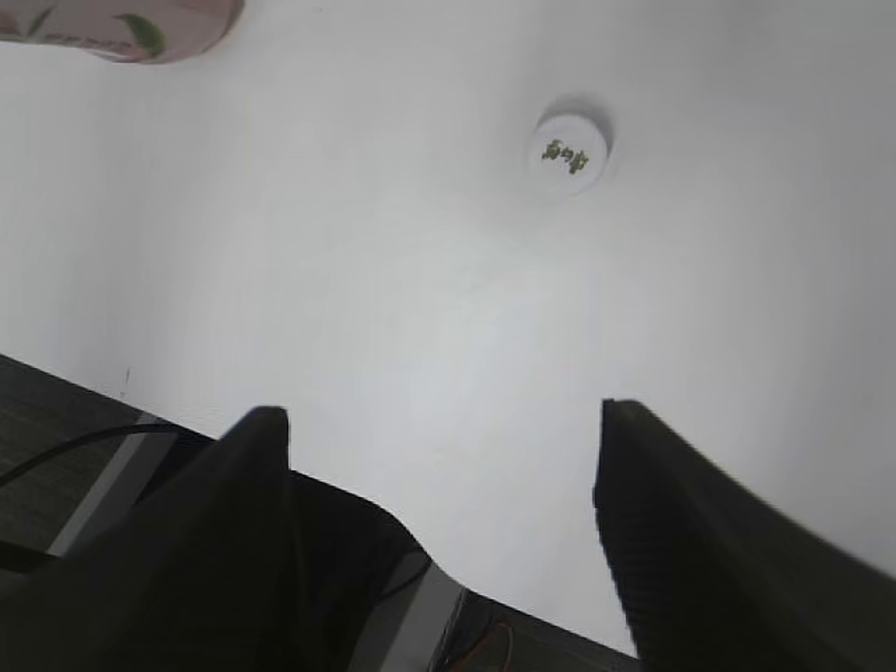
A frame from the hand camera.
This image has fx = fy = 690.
(1) What's the approach-axis offset to the bottle located at x=126, y=31 from the fingertips?
A. 6.2 cm
B. 13.9 cm
C. 4.2 cm
D. 9.3 cm
Solution: B
(2) How far do I need to slide sideways to line up with the bottle located at x=126, y=31?
A. 9.7 cm right
B. 9.7 cm left
Solution: B
